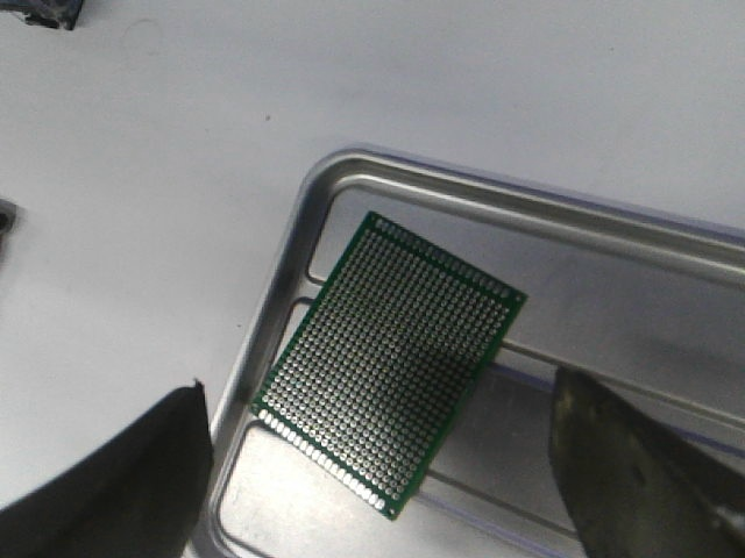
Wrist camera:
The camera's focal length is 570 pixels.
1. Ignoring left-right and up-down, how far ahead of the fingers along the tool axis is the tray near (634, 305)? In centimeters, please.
5.9
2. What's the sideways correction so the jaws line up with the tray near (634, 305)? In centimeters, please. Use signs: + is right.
7.5
